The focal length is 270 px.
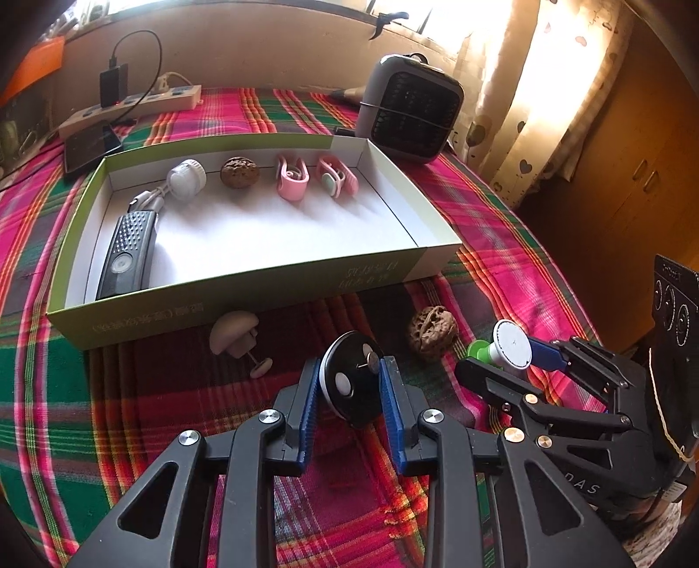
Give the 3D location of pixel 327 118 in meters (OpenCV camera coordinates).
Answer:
(-0.034, -0.277, 0.350)

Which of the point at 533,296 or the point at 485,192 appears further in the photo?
the point at 485,192

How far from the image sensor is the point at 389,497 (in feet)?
0.326

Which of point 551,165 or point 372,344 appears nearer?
point 372,344

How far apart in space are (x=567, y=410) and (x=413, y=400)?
0.268ft

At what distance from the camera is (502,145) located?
64.0 cm

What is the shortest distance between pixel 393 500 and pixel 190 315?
0.128m

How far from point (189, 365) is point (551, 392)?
0.830 ft

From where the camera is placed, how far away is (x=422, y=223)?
0.197m

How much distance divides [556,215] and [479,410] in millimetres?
976

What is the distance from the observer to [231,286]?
0.106 metres

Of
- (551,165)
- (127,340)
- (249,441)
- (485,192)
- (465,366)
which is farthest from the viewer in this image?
(551,165)

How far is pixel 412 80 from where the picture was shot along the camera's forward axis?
0.218m

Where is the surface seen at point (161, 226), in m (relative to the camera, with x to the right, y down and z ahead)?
(-0.126, -0.048, 0.144)

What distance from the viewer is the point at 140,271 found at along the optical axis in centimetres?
10.0

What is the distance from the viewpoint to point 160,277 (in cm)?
12.5

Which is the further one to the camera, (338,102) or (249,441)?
(338,102)

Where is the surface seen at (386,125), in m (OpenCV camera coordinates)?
(0.042, -0.197, 0.261)

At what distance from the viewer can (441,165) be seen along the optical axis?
0.359 meters

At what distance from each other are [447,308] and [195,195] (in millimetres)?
203

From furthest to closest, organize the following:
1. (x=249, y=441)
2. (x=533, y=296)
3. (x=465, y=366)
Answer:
(x=533, y=296)
(x=465, y=366)
(x=249, y=441)

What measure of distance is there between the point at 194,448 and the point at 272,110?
1.367 ft

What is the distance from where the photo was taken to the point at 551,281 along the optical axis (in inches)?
10.67
